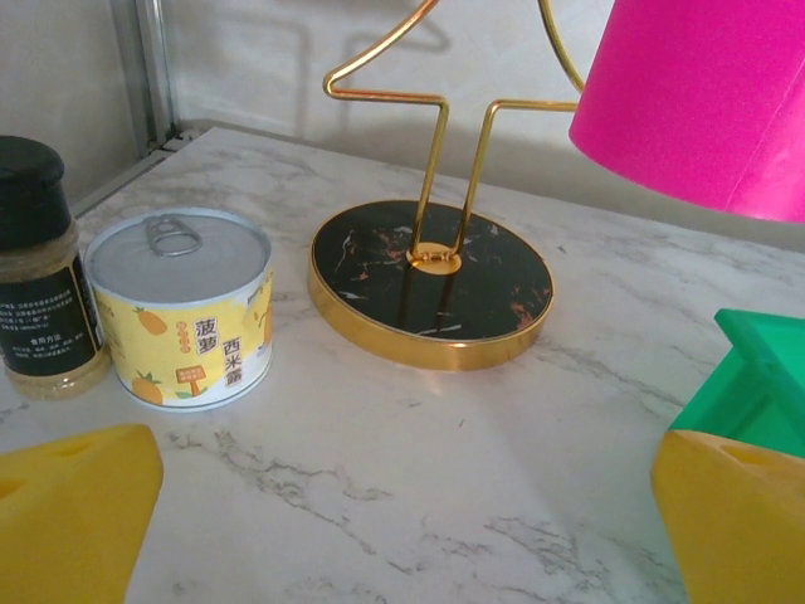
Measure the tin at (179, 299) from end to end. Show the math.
Real size ~ 9.4 cm
Edge pixels: (179, 208), (179, 409)
Size in the image = 409 - 208 = 201 px
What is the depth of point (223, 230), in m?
0.230
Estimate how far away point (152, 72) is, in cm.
44.8
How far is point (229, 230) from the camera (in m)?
0.231
